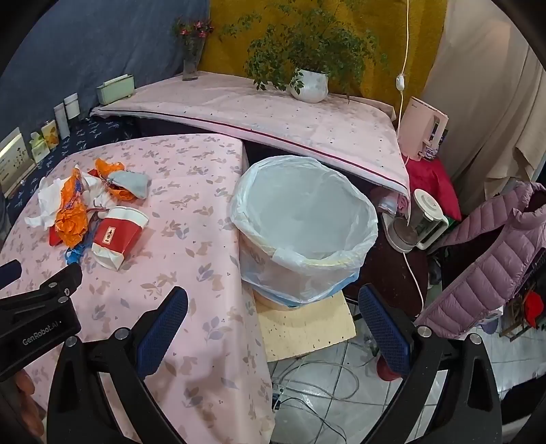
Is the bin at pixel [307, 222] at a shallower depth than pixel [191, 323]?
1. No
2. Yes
1

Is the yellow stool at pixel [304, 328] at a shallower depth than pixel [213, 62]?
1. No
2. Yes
2

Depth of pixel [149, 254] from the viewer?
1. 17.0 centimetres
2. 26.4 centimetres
2

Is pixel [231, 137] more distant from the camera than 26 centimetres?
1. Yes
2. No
1

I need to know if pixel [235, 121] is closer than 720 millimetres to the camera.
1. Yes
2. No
1

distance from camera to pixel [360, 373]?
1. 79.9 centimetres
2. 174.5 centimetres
1

